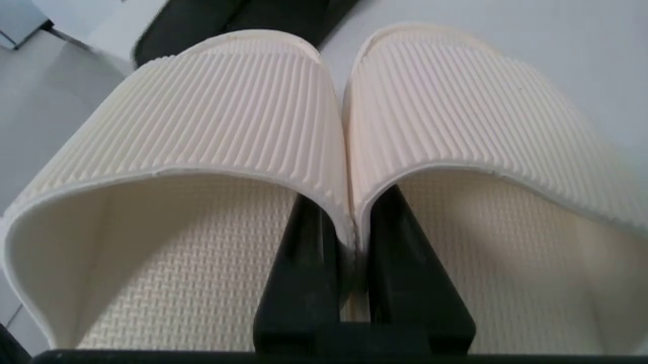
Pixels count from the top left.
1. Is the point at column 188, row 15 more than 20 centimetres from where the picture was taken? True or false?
true
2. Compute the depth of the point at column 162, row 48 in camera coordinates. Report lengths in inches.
14.7 inches
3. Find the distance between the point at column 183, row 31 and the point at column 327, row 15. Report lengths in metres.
0.169 metres
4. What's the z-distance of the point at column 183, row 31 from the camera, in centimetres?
36.8 centimetres
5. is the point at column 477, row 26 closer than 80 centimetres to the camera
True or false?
true
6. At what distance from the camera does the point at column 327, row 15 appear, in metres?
0.403 metres
